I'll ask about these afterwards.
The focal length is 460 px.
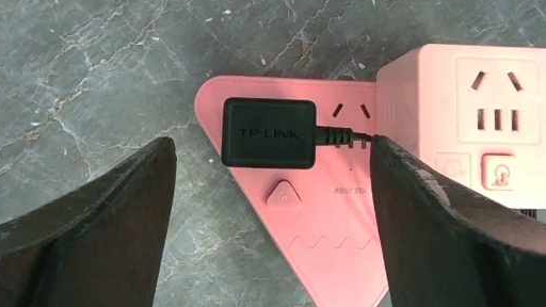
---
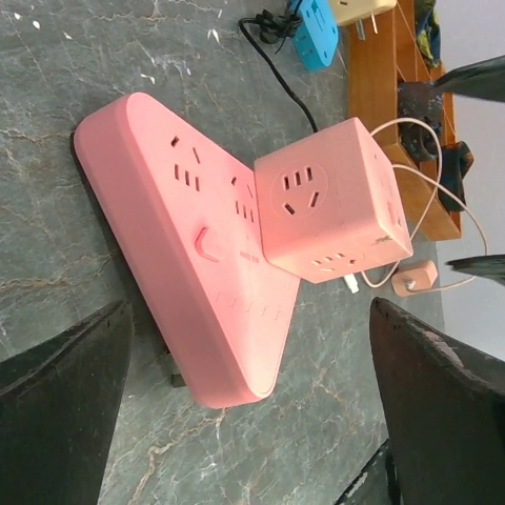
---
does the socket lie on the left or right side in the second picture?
left
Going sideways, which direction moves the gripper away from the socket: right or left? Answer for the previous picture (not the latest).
left
